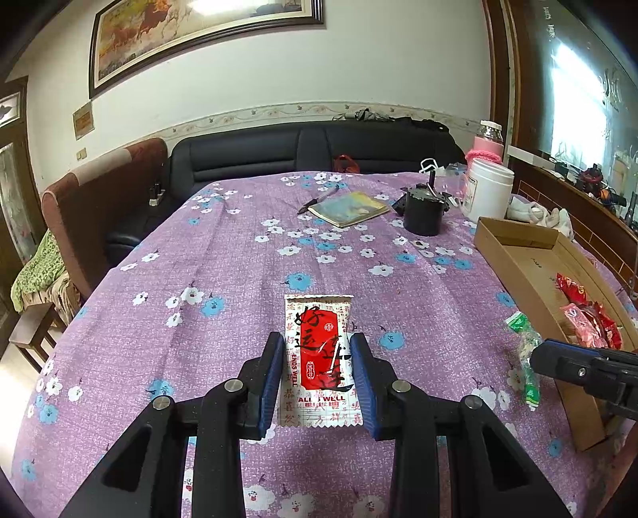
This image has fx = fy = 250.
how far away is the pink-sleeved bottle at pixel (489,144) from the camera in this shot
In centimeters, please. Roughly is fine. 35 centimeters
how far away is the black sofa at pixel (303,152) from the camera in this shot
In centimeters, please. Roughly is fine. 122 centimeters
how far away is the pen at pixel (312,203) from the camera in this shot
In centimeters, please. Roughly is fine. 40 centimeters
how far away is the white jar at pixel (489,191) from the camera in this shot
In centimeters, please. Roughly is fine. 31 centimeters
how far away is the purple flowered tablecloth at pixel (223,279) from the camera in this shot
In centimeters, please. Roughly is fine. 25 centimeters
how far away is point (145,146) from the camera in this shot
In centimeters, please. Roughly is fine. 112 centimeters
